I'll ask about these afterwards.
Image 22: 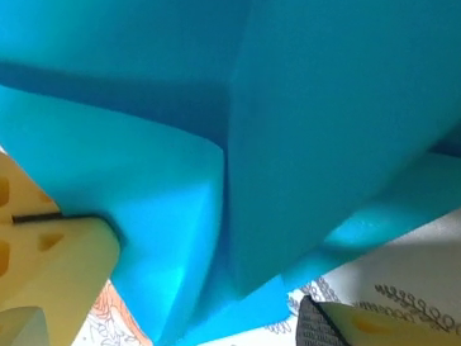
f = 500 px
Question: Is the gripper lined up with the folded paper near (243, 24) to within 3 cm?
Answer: no

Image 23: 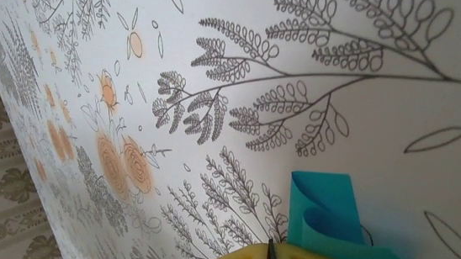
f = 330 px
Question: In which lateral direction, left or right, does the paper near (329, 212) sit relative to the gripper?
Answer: right

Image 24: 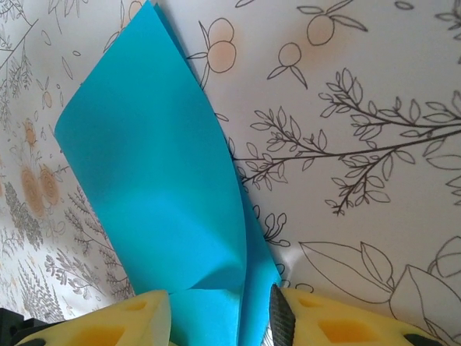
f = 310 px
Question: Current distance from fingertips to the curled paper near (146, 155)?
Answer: around 6.5 cm

